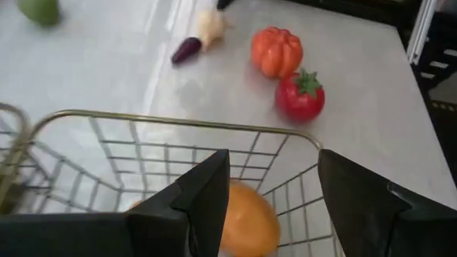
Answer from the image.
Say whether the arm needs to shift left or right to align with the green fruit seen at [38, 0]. left
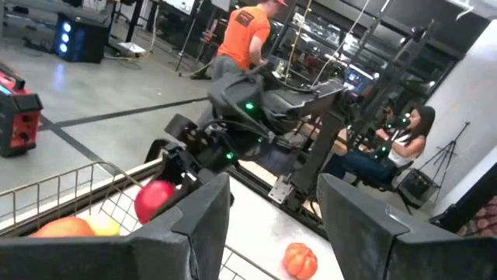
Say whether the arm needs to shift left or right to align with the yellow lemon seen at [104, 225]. left
